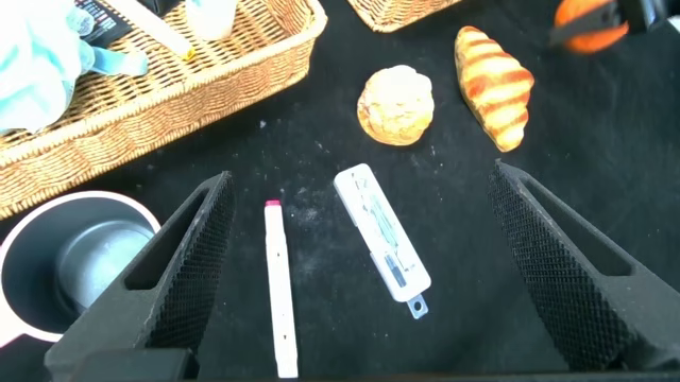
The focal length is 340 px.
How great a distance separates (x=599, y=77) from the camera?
47.9cm

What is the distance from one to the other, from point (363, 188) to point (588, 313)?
24.3 cm

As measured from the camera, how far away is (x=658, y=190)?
0.44m

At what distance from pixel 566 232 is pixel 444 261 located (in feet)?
0.81

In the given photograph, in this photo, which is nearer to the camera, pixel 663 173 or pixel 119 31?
pixel 119 31

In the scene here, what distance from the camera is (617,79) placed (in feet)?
1.60

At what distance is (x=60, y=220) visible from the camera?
0.723 feet

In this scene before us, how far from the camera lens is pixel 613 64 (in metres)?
0.50

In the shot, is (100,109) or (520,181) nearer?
(520,181)

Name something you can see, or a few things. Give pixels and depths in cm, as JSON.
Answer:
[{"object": "marker", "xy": [278, 287], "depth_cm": 26.6}]

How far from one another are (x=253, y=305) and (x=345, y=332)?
78 millimetres

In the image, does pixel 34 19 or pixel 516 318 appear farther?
pixel 516 318

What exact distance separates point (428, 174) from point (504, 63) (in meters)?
0.15

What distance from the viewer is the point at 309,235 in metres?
0.30

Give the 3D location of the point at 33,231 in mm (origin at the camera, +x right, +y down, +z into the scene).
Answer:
(-183, 26, 208)

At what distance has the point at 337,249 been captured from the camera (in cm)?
30.1

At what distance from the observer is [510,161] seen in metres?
0.39

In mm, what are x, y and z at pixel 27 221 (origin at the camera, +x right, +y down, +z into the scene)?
(-180, 19, 200)
